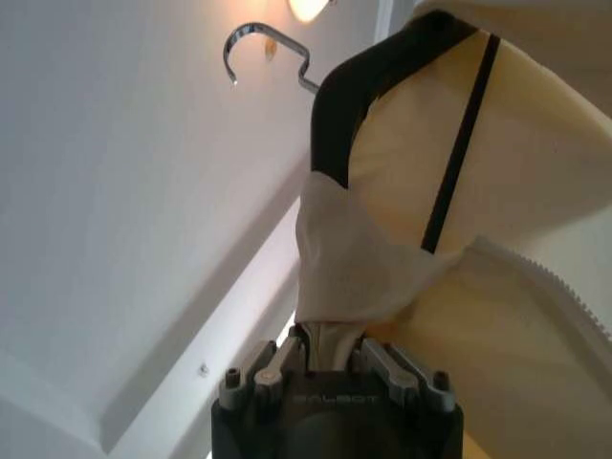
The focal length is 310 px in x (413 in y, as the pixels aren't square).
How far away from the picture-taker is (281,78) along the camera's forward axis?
2.471 meters

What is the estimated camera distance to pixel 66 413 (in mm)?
1675

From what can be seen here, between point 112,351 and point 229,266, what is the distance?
103.0 cm

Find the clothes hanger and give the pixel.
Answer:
[382,86]

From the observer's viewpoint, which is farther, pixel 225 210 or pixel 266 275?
pixel 266 275

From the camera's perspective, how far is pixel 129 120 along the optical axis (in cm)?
151.5

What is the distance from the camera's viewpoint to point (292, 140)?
2941 millimetres

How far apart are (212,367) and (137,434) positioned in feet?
2.478

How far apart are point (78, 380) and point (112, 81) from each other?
4.163ft

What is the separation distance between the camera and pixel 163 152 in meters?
1.743

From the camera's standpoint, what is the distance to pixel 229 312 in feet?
9.176

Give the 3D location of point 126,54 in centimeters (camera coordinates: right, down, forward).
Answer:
(-82.6, -60.7, 139.8)

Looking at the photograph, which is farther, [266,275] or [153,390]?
[266,275]

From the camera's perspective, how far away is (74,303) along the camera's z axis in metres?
1.570

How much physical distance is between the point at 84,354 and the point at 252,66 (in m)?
1.672

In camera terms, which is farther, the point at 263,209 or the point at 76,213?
the point at 263,209

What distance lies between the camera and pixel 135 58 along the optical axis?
1437 mm

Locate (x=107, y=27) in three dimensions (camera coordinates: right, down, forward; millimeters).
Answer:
(-848, -651, 1298)
